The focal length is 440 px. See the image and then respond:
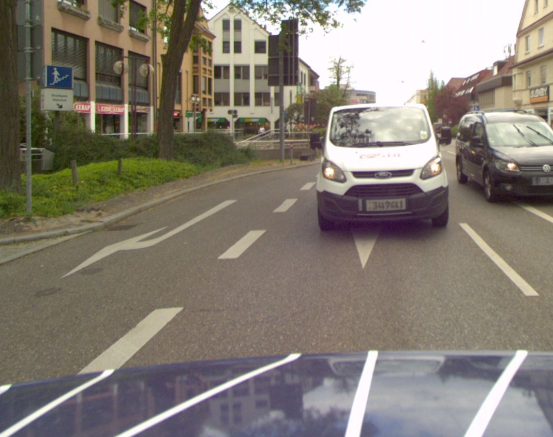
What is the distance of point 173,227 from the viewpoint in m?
8.75

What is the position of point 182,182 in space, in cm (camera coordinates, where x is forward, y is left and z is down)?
(1290, 241, -105)

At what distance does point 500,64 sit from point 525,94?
2421 centimetres

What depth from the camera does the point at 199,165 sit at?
1717cm

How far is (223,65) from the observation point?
2175 inches

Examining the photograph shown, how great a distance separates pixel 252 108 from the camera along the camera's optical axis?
183 ft

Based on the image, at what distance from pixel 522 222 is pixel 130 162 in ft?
37.6

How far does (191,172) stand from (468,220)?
29.4 feet

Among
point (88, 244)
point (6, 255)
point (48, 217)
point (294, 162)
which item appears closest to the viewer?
point (6, 255)

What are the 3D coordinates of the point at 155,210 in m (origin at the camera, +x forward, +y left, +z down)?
(10.15, 2.41, -0.26)

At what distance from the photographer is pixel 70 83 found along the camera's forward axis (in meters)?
15.8

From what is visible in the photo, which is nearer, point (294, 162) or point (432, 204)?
point (432, 204)

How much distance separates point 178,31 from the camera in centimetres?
1405

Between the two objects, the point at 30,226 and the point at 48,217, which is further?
the point at 48,217

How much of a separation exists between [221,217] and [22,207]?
3.11 metres

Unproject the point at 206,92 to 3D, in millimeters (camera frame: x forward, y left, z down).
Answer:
(39486, 5910, -11060)

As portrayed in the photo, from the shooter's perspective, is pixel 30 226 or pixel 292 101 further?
pixel 292 101

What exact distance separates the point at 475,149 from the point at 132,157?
1193cm

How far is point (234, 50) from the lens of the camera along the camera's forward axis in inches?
2144

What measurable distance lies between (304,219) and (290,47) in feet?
41.6

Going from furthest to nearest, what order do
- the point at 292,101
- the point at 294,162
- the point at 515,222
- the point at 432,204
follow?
the point at 292,101
the point at 294,162
the point at 515,222
the point at 432,204

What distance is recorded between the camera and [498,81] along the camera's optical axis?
51092mm

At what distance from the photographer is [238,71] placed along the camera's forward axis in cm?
5752
